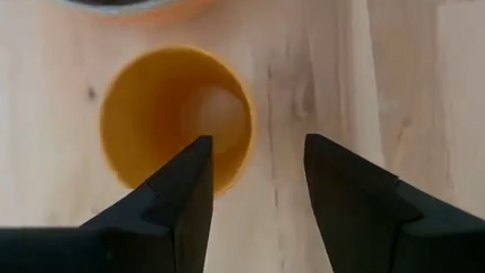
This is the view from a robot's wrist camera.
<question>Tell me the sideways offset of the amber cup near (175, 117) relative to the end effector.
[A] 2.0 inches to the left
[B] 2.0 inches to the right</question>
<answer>[A]</answer>
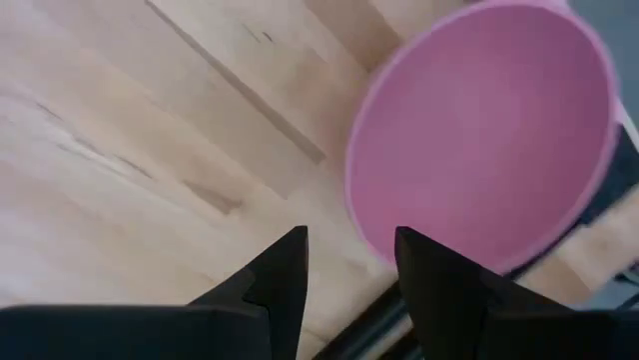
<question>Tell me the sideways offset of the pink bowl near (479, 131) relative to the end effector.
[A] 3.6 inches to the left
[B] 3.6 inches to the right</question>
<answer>[B]</answer>
